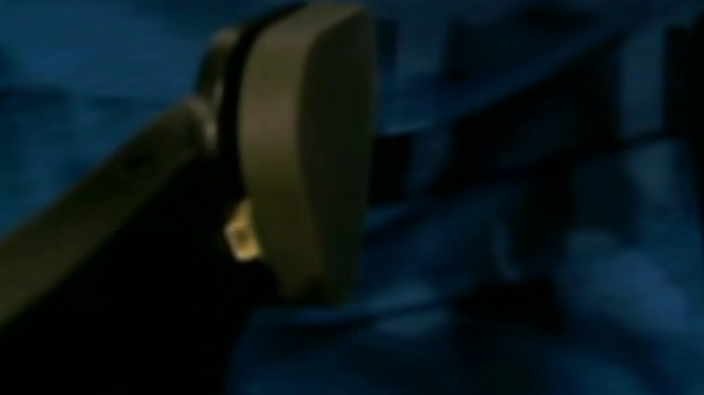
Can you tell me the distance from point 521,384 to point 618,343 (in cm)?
2.4

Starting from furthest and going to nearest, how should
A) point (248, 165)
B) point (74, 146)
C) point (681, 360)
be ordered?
point (74, 146), point (681, 360), point (248, 165)

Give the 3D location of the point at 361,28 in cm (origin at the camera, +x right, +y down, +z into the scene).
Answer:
(0.2, -2.5, 10.3)

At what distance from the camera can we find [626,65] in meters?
0.106

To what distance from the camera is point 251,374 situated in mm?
178

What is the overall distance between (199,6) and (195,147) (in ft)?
0.215

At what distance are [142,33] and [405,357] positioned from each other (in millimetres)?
87

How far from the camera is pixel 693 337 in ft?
0.411

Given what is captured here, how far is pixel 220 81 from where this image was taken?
91mm

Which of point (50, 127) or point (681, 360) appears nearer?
point (681, 360)

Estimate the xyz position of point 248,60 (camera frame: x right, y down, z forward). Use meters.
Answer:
(-0.012, -0.018, 0.092)

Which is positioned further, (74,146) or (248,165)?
(74,146)

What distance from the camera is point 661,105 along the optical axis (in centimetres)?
10.5

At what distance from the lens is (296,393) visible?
6.84 inches

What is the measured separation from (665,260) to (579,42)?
0.042 meters

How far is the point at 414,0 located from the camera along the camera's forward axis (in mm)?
120

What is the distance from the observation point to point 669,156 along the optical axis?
107 mm

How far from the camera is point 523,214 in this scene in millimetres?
120

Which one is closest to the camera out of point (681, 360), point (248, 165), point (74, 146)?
point (248, 165)

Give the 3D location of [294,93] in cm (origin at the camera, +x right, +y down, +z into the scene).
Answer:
(-0.6, -1.3, 8.7)

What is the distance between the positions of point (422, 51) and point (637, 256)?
0.053 meters
